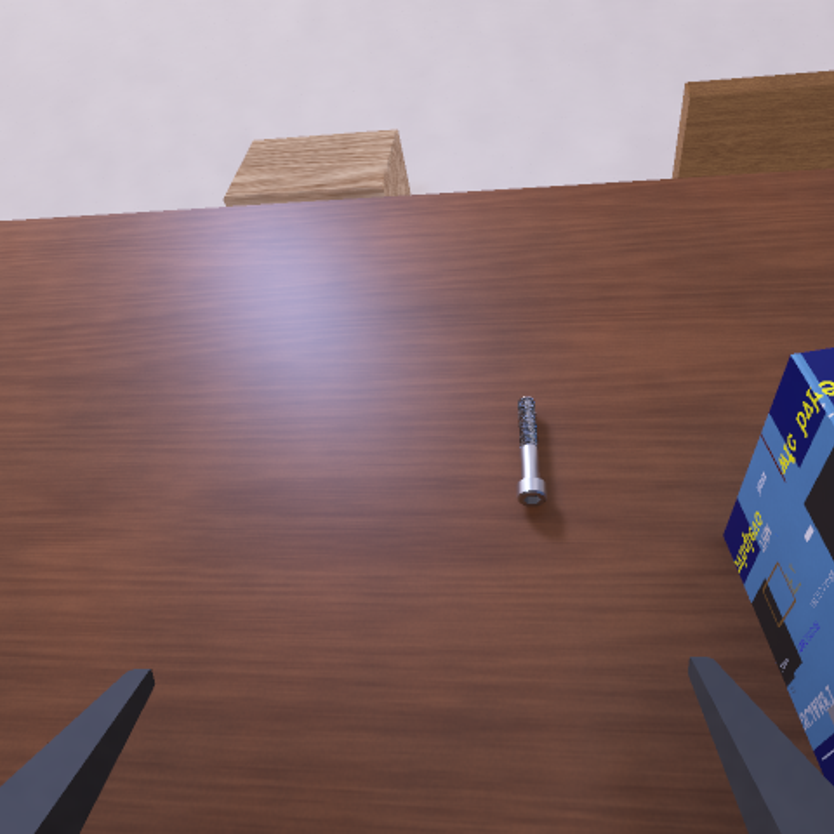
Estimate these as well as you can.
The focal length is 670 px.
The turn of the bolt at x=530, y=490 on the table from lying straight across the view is 87 degrees.
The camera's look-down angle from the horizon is 49 degrees.
